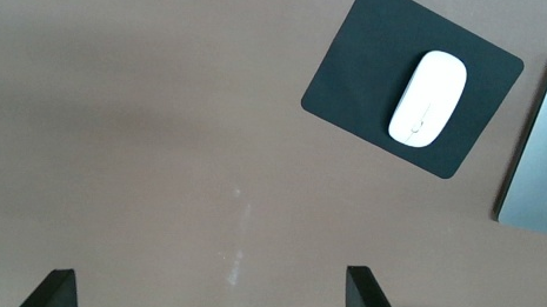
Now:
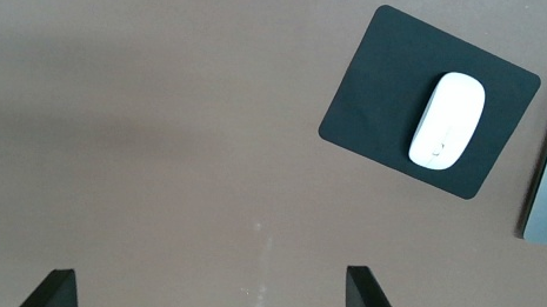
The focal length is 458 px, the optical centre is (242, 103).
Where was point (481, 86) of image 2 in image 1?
[463, 66]
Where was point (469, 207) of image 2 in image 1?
[447, 187]
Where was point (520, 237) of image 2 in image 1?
[495, 219]
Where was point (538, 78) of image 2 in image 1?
[521, 61]
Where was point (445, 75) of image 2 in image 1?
[428, 53]
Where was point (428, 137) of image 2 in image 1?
[408, 113]
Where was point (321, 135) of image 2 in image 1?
[304, 107]
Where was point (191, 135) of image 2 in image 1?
[176, 99]
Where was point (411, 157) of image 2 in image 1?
[390, 132]
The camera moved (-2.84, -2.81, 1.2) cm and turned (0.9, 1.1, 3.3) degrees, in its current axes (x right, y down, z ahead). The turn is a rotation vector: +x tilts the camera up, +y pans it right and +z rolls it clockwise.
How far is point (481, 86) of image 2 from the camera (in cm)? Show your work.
In image 1: (463, 66)
Lens distortion: small
Without the rotation = (463, 66) rotated by (-0.9, -1.1, -3.3) degrees = (450, 61)
Shift in x = 450 − 481 = -31 px
Pixels from centre = 450 − 242 = 208 px
Depth = (focal length × move right − pixels from centre × move ahead) ÷ shift = (458 × (-2.84) − 208 × 1.2) ÷ (-31) = (-1300.72 − 249.6) ÷ (-31) = -1550.32 ÷ (-31) = 50.0 cm
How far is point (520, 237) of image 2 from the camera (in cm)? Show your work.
In image 1: (495, 219)
Lens distortion: small
Without the rotation = (495, 219) rotated by (-0.9, -1.1, -3.3) degrees = (491, 211)
Shift in x = 491 − 520 = -29 px
Pixels from centre = 491 − 242 = 249 px
Depth = (focal length × move right − pixels from centre × move ahead) ÷ shift = (458 × (-2.84) − 249 × 1.2) ÷ (-29) = (-1300.72 − 298.8) ÷ (-29) = -1599.52 ÷ (-29) = 55.2 cm
